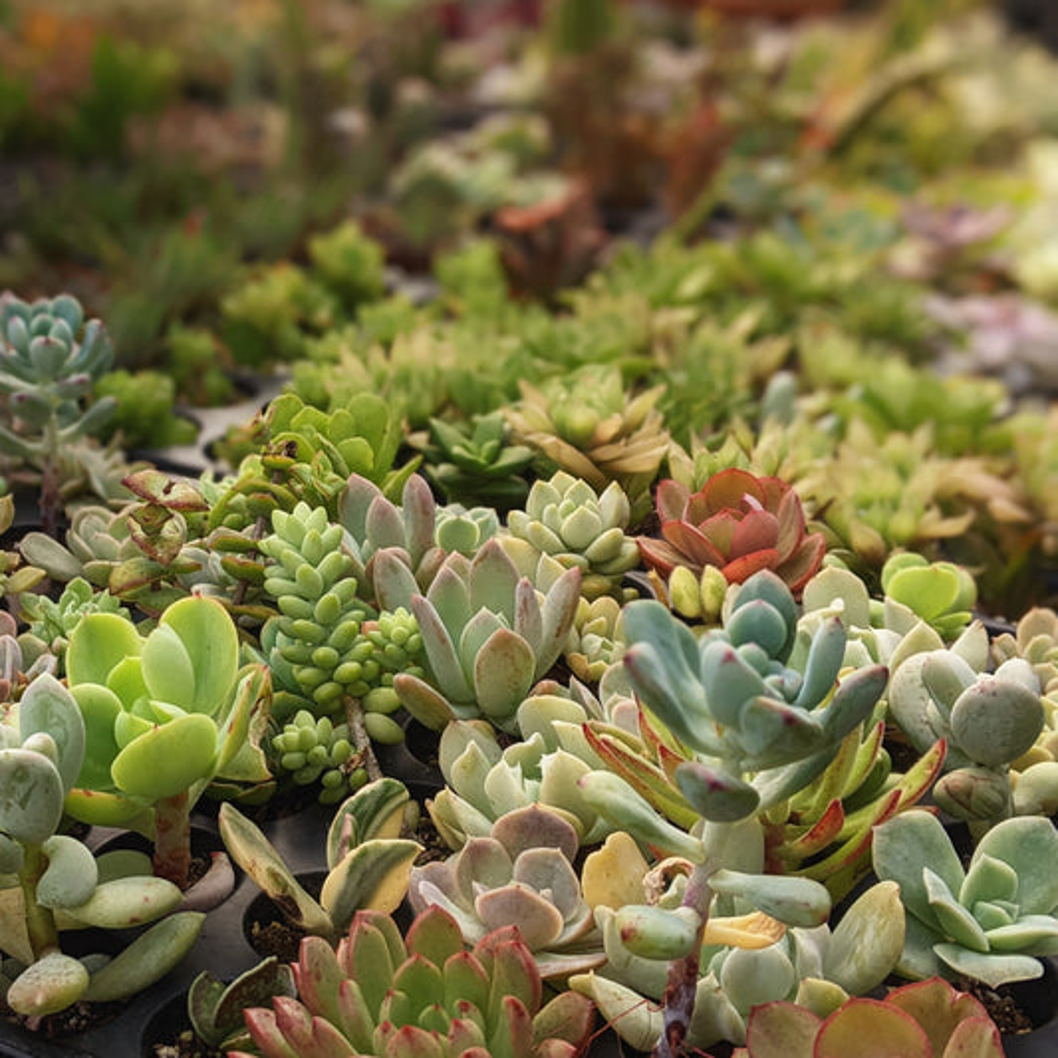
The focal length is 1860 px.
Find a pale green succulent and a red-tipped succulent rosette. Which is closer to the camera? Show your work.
Pale green succulent: pixel (745, 973), depth ≈ 45.4 cm
Red-tipped succulent rosette: pixel (733, 529), depth ≈ 54.7 cm
Depths: 45.4 < 54.7
Closer to the camera: pale green succulent
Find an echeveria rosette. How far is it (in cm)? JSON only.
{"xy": [519, 890], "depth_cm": 45.1}
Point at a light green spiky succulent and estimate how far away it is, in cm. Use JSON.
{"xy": [330, 628], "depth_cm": 52.4}
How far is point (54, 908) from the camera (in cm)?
46.0
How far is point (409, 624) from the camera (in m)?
0.521
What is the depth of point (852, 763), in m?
0.472
